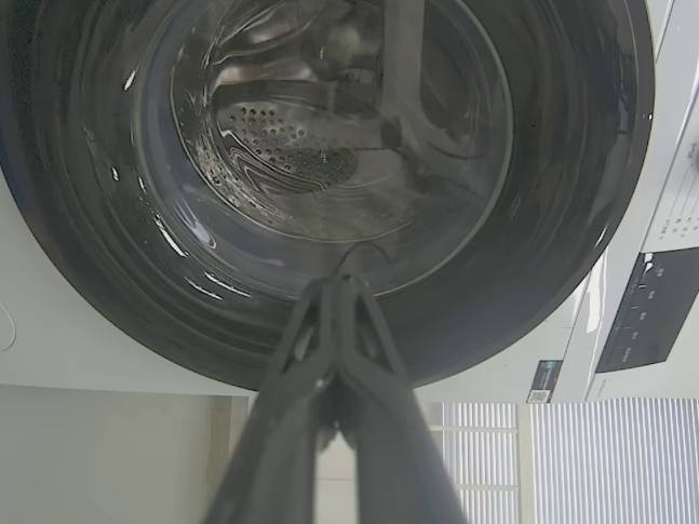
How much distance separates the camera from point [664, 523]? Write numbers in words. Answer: one hundred seventy-eight centimetres
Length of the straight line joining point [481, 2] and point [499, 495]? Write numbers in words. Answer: one hundred eighty-seven centimetres
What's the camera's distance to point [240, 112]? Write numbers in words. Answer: forty-seven centimetres
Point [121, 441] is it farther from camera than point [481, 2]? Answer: yes
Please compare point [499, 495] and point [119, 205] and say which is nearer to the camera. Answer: point [119, 205]
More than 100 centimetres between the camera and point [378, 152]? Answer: no
